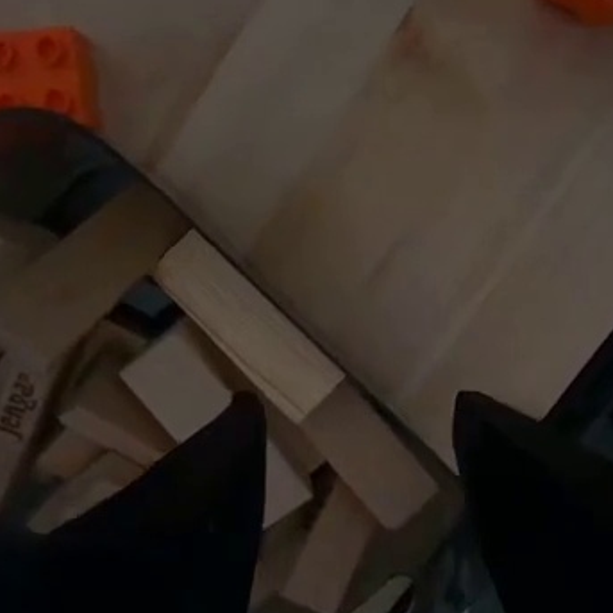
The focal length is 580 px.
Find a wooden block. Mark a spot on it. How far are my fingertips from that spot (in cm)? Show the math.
Where the fingertips would meet: at (365, 417), depth ≈ 11.0 cm
Wooden block: at (242, 320), depth ≈ 18.1 cm
Ahead = object depth - fingertip depth = 18.1 - 11.0 = 7.1 cm
Right of the fingertips ≈ -3.2 cm
Down from the fingertips ≈ -1.8 cm
Straight-line distance = sqrt(ahead^2 + right^2 + down^2) = sqrt(7.1^2 + (-3.2)^2 + (-1.8)^2) = 8.0 cm
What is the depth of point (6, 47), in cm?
18.7
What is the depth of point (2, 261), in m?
0.180
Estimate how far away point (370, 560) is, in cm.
21.7
